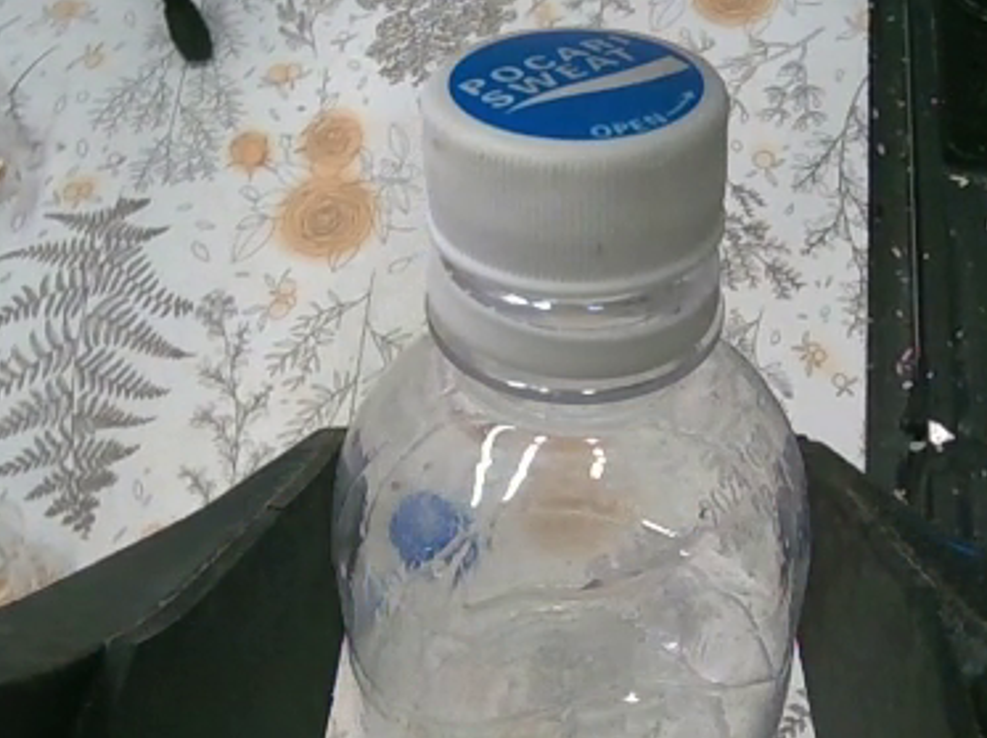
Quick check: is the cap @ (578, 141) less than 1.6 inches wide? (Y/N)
Y
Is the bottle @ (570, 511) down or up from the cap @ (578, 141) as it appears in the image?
Down
